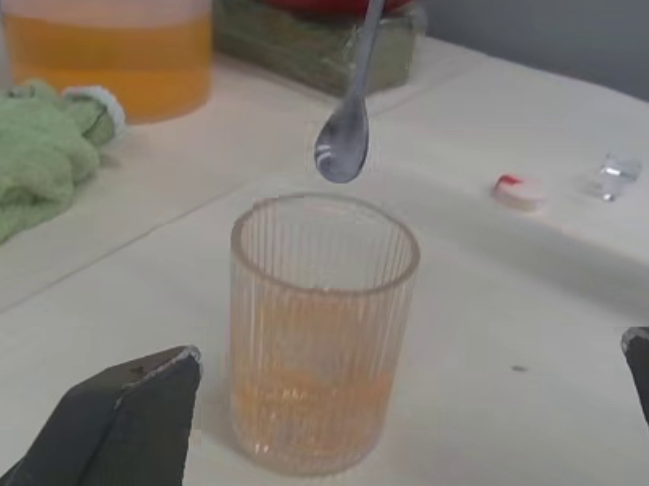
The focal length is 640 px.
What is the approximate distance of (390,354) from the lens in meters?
0.24

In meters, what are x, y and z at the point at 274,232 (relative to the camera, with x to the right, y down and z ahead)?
(-0.019, -0.004, 0.253)

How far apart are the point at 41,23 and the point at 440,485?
411mm

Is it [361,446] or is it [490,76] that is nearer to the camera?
[361,446]

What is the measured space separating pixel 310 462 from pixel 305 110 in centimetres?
38.2

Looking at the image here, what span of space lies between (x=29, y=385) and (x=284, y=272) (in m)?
0.12

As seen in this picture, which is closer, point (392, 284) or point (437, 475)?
point (392, 284)

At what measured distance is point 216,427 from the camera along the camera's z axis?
10.51 inches

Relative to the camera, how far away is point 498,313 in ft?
1.14

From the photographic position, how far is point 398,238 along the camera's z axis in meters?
0.24

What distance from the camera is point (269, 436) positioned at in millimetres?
243

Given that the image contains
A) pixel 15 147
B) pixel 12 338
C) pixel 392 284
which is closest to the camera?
pixel 392 284

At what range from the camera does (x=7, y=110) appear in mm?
378

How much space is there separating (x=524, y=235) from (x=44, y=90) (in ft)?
1.06

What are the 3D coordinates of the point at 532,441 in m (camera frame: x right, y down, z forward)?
(0.092, 0.088, 0.270)

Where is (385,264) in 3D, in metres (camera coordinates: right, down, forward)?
(0.024, 0.009, 0.249)

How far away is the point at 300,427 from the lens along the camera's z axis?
23.8 cm

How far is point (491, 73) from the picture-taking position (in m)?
0.71

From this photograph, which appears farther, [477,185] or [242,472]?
[477,185]

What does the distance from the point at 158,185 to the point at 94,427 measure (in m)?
0.38

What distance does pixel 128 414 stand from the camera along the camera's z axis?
0.07m

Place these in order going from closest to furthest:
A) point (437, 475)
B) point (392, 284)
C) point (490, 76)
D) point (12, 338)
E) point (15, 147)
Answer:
point (392, 284) < point (437, 475) < point (12, 338) < point (15, 147) < point (490, 76)

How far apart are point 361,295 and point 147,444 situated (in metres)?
0.14
